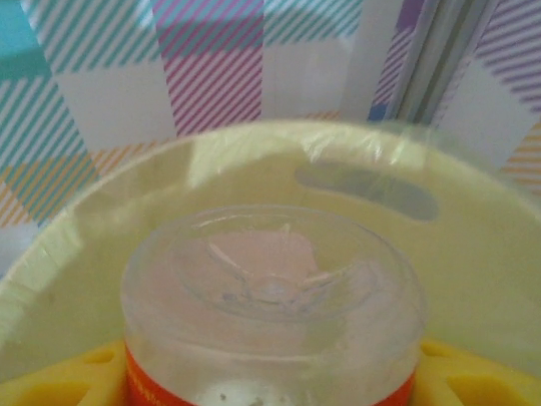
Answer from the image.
So how far away from us is the orange-labelled bottle near (273, 388) in this picture, in inches?
2.3 inches.
Okay, pixel (298, 167) versus pixel (69, 139): which one's closer to the camera?
Pixel (298, 167).
is pixel (539, 6) nearer to camera compared to the slot handle cut-out near (369, 189)
True or false?
False.
depth of pixel (437, 153)
Give it in inches.
8.3 inches.
Which one is less deep in the scene, pixel (300, 117) or pixel (117, 49)?
Pixel (117, 49).
Give me the depth of pixel (516, 111). Give it in inches.
13.0 inches.
Say how far the orange-labelled bottle near (273, 388) is from the slot handle cut-out near (369, 189). Give it in inches.
7.3 inches.
